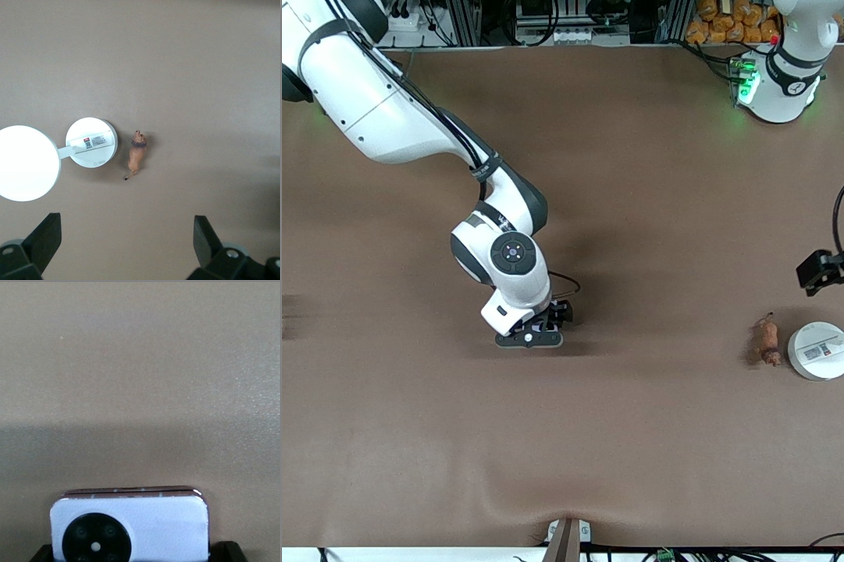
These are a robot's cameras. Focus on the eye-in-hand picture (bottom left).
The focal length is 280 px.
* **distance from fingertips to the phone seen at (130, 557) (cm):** 3
